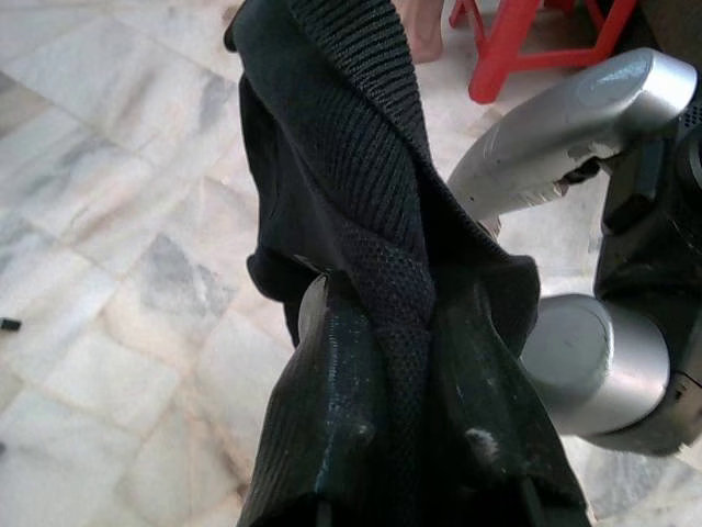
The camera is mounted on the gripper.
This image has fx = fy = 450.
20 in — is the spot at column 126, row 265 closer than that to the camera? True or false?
False
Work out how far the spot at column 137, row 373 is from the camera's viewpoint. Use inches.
About 36.6 in
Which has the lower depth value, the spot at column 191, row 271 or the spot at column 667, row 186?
The spot at column 667, row 186
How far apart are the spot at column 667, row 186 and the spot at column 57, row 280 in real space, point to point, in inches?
About 45.1 in
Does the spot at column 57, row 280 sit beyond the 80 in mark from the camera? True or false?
False
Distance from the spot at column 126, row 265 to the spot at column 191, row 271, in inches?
About 6.0 in
